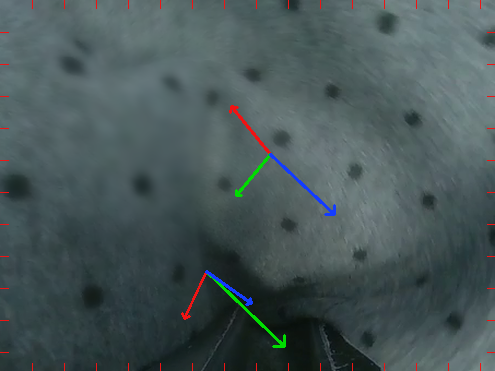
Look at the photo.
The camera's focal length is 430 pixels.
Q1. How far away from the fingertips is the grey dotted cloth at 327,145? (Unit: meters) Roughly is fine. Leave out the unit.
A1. 0.06

